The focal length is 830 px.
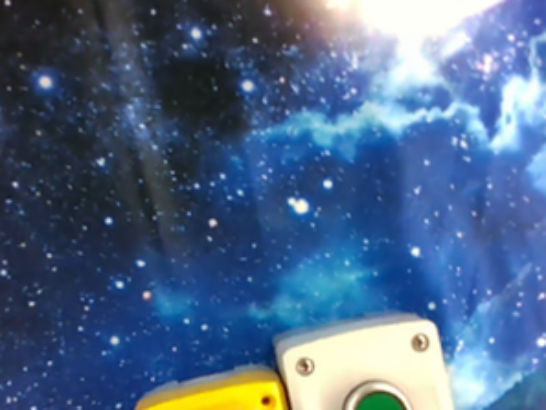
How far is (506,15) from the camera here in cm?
45.0

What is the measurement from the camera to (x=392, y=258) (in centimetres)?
43.8

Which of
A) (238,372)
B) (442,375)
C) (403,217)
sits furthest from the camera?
(403,217)

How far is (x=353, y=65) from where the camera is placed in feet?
1.45

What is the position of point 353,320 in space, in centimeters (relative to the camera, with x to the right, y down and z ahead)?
(4.0, 5.7, 40.6)

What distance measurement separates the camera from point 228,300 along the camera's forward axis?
16.94 inches

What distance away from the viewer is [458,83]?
446mm

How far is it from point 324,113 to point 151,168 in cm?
9.5

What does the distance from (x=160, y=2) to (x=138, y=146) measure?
0.07 meters

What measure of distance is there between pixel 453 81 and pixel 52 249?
0.745 feet

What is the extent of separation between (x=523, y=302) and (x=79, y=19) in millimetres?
275

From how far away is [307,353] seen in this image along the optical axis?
36.2 centimetres

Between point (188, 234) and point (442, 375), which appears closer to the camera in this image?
point (442, 375)

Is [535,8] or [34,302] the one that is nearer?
[34,302]

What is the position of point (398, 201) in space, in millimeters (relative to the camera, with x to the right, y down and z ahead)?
(66, -2, 440)

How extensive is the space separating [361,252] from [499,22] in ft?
0.46

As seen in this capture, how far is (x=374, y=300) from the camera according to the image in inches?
17.17

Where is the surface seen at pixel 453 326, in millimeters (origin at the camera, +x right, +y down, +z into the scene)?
(95, 64, 438)

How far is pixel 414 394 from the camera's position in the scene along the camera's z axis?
0.36 m

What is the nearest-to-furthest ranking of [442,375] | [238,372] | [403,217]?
[442,375] < [238,372] < [403,217]

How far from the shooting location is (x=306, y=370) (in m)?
0.36

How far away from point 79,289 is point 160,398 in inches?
3.07
